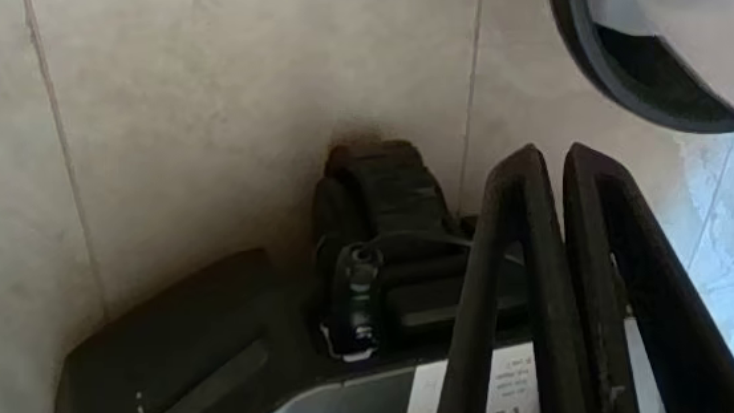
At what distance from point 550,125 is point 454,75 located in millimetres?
109

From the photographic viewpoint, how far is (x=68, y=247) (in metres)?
0.649

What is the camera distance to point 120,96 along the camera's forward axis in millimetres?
589

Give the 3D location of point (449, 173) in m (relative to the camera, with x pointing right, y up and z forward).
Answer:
(0.067, 0.028, 0.710)

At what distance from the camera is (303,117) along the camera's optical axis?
63.9 cm

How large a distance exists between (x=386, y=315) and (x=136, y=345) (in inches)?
7.35

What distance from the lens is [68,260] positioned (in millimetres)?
655

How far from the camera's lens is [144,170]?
2.064 feet

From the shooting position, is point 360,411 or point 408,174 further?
point 408,174

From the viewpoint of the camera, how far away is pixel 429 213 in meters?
0.583

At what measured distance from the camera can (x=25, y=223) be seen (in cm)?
62.7

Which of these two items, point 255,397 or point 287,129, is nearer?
point 255,397

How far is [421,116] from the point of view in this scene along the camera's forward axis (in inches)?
26.35

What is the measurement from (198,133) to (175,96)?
0.113 ft

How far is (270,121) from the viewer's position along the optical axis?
63.4 centimetres

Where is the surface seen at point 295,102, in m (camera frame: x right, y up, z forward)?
(-0.050, 0.074, 0.630)

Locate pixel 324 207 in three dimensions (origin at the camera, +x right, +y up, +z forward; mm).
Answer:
(-30, -1, 629)

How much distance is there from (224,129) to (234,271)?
0.328 feet

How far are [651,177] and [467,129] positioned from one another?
0.720 feet

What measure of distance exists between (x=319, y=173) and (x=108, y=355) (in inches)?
7.74
